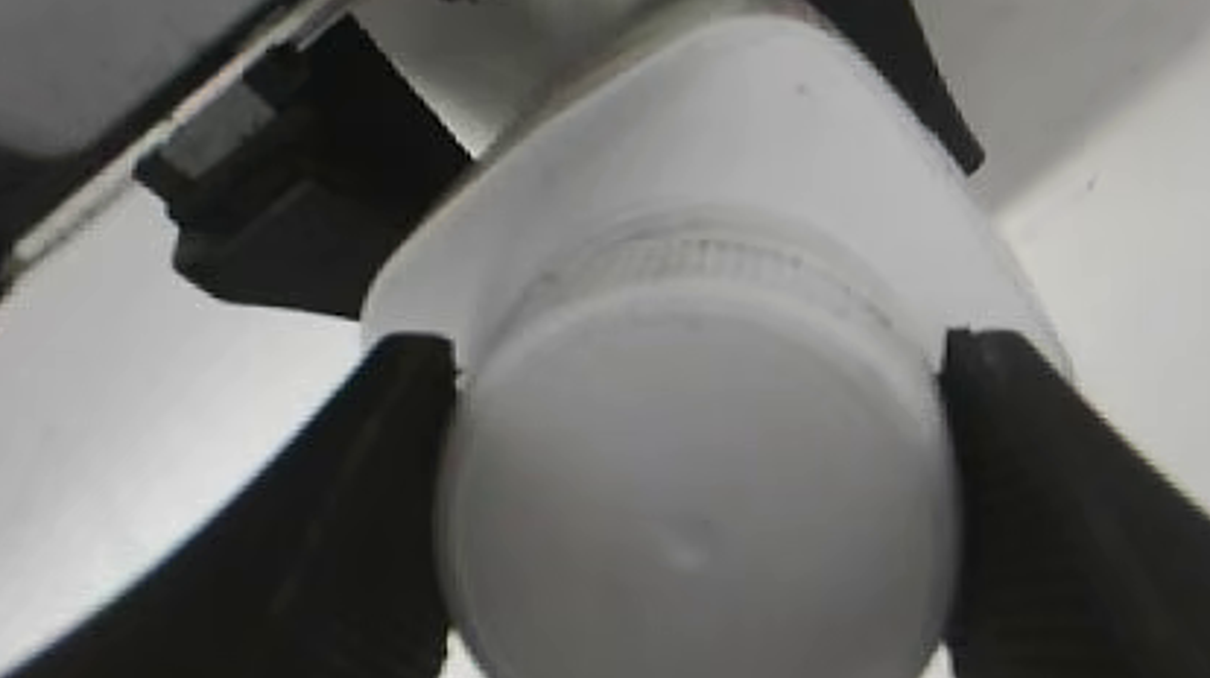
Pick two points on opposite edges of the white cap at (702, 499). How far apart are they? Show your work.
Physical size ≈ 3.4 cm
Edge pixels: (439, 499), (954, 499)
Size in pixels = 954 - 439 = 515 px
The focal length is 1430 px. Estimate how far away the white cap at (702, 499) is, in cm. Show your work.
Depth = focal length · physical size / size in pixels = 1430 · 3.4 / 515 = 9.4 cm
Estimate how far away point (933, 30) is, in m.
0.22
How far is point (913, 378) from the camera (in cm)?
9.5
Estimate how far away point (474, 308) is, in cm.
11.9
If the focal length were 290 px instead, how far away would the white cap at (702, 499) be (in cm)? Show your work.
Depth = focal length · physical size / size in pixels = 290 · 3.4 / 515 = 1.9 cm
